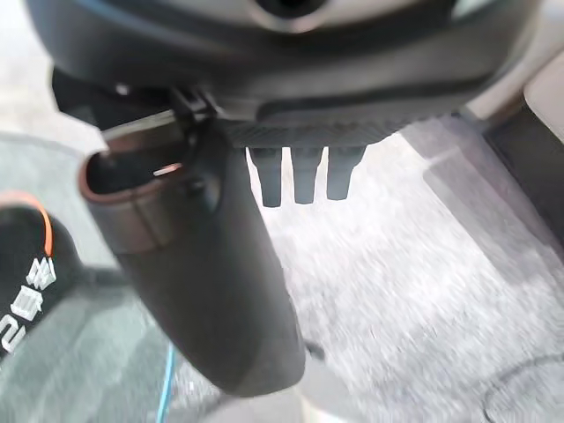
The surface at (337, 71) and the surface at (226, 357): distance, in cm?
8.5
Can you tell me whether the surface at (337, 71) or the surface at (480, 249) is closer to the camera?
surface at (337, 71)
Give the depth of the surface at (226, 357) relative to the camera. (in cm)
8.4
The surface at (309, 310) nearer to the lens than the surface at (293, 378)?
no
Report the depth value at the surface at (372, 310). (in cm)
50.8
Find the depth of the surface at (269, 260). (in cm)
8.5
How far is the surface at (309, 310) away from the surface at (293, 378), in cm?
42.9
